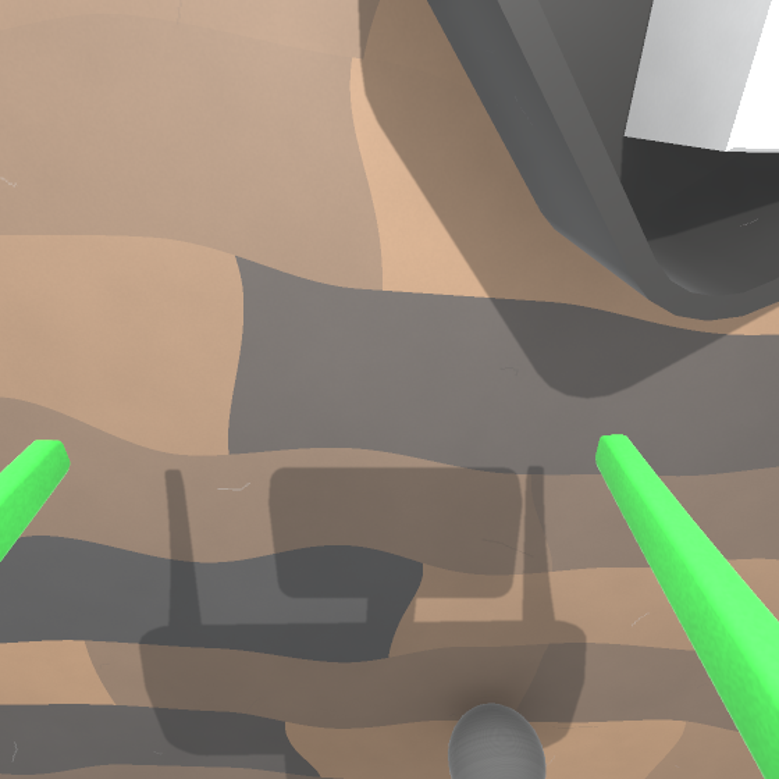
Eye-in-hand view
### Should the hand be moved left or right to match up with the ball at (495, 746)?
I'd say right.

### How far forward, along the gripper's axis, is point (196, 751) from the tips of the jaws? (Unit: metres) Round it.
Approx. 0.05m.

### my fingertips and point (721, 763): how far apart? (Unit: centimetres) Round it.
Around 32cm, I'd say.

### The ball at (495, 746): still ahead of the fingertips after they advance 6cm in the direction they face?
no

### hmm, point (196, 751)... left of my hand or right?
Hmm, left.

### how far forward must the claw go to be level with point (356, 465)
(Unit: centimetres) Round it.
That'd be 5cm.

